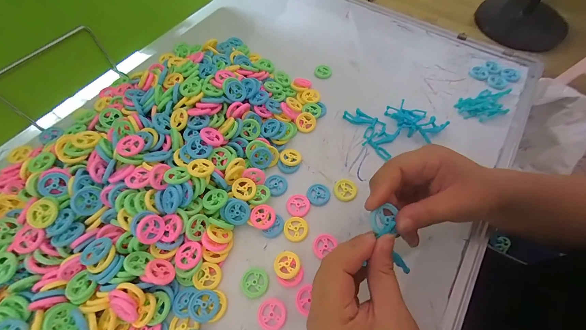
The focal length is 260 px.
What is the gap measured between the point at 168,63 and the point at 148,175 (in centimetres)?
22.9

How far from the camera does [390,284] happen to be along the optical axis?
0.625ft

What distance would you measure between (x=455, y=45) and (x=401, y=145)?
27.9cm

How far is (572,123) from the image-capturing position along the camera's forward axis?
560 mm

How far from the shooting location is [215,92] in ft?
1.158

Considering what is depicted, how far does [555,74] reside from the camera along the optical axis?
1.167 meters

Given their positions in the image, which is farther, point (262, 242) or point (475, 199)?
point (262, 242)

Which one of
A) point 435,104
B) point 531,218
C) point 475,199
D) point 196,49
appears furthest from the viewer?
point 196,49

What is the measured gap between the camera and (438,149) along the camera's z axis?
229mm

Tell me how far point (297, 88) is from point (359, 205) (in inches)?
8.39

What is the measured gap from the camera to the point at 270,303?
0.894ft

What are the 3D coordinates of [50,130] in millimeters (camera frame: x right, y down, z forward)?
(-350, -50, 369)

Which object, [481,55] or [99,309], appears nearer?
[99,309]

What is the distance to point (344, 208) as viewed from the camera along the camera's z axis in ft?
1.078

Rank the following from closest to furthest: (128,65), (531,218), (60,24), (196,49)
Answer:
1. (531,218)
2. (196,49)
3. (128,65)
4. (60,24)

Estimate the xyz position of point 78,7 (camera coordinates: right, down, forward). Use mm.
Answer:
(-516, -378, 615)

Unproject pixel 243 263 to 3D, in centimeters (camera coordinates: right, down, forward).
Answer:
(-5.7, 11.3, 29.3)

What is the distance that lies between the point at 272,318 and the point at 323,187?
0.530 ft

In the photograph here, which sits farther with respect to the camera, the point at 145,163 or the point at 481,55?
the point at 481,55

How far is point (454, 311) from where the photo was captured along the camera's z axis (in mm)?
273

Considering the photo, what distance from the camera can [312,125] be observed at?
1.265ft

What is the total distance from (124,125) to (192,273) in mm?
210

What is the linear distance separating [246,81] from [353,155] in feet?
0.616
